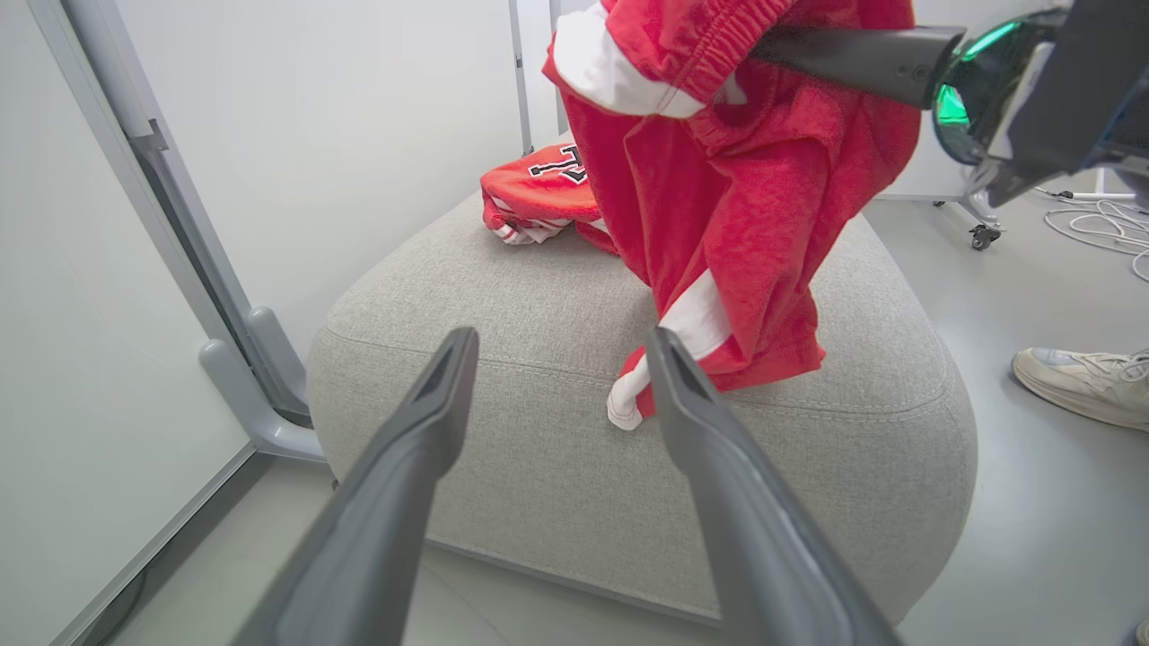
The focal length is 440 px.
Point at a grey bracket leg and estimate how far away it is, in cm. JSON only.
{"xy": [281, 438], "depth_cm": 62.3}
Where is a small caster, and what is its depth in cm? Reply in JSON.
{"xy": [987, 234], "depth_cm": 108.4}
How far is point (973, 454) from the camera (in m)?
0.27
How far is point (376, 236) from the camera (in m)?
0.83
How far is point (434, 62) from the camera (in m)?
0.94
